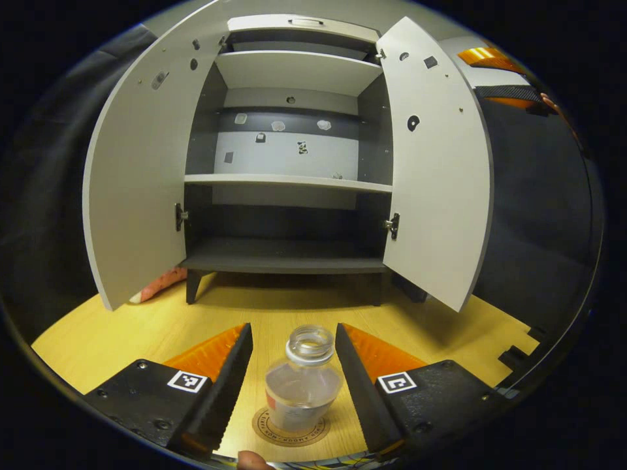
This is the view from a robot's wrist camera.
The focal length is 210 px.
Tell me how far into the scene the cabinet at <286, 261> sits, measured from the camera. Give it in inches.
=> It's roughly 16.7 in from the lens.
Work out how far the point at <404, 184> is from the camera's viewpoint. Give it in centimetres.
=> Roughly 37.2 cm from the viewpoint.
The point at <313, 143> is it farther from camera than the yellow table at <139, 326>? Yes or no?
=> Yes
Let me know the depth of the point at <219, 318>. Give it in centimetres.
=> I'd estimate 37.2 cm.
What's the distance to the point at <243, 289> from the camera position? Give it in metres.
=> 0.510 m from the camera.
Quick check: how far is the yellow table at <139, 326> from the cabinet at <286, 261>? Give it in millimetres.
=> That's roughly 361 mm.
